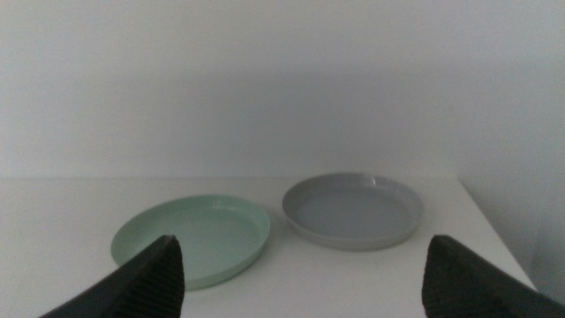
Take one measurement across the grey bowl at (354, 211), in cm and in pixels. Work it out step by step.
Actual size ~ 18.1 cm
Edge pixels: (284, 211), (422, 211)
Size in the image = 422 - 284 = 138 px
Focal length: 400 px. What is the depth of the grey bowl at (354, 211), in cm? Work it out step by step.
Depth = focal length * actual size / size in the image = 400 * 18.1 / 138 = 52.5 cm
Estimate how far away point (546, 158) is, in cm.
61.2
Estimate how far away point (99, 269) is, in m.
0.436
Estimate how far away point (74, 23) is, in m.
0.595
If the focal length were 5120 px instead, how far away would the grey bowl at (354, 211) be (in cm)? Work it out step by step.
Depth = focal length * actual size / size in the image = 5120 * 18.1 / 138 = 671.5 cm
